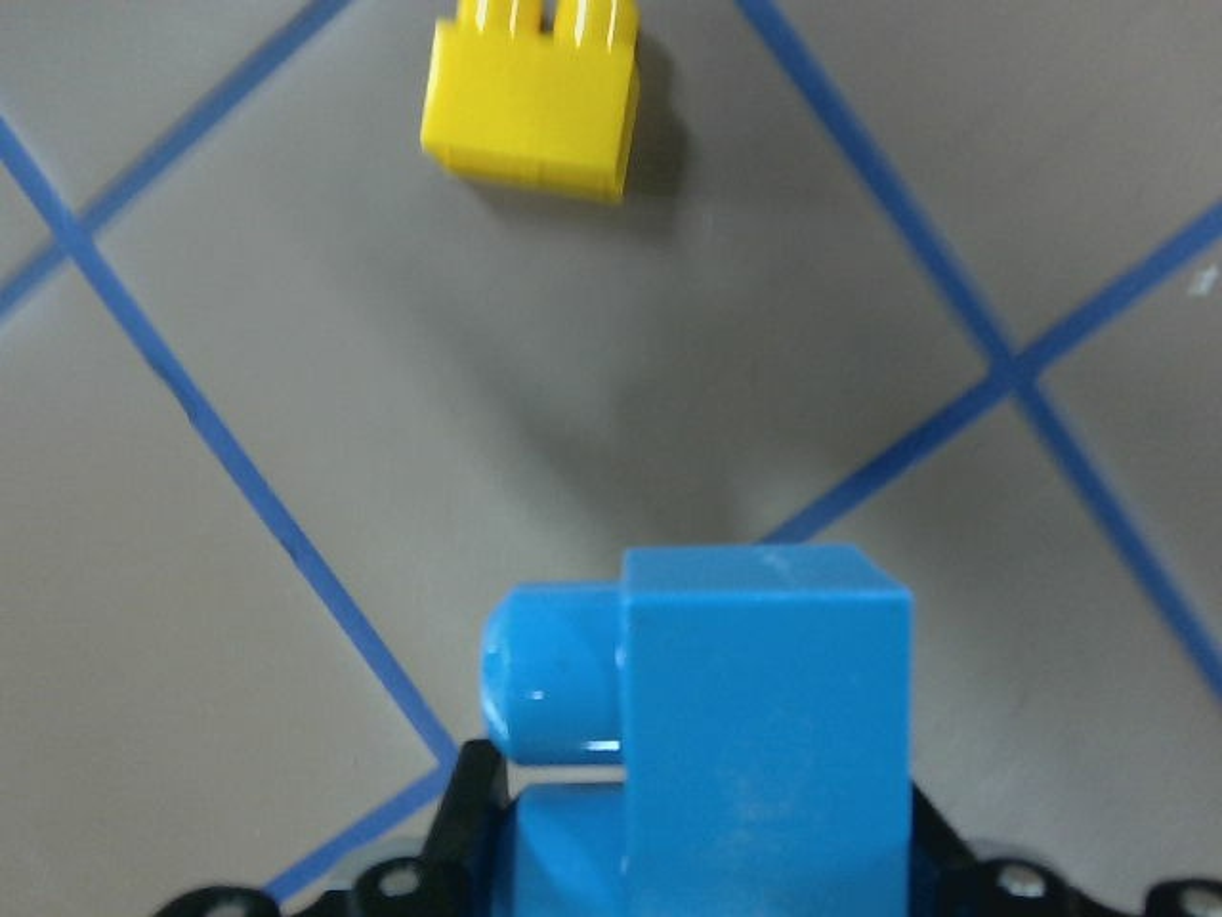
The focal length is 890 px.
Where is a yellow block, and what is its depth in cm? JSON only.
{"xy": [527, 106], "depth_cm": 26.7}
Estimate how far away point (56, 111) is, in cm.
31.4
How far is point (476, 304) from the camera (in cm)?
30.6
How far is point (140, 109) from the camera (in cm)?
31.1
